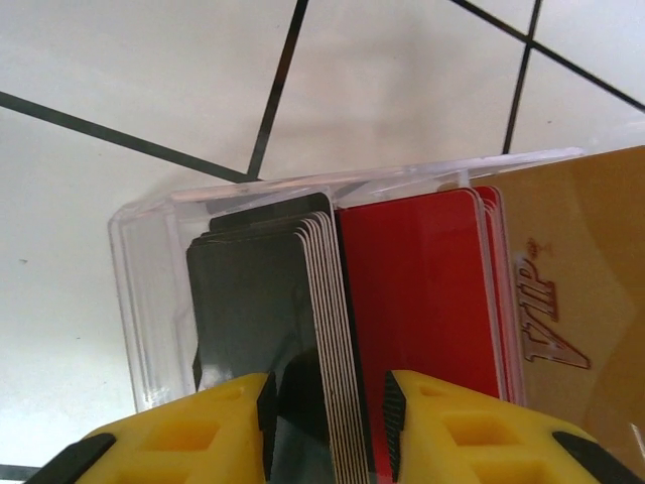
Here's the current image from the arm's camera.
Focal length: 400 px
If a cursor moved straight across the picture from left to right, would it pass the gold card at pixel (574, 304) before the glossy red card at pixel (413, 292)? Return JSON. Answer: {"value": "no"}
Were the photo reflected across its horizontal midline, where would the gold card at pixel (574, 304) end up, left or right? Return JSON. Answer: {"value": "right"}
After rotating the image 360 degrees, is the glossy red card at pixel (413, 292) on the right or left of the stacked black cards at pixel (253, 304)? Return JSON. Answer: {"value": "right"}
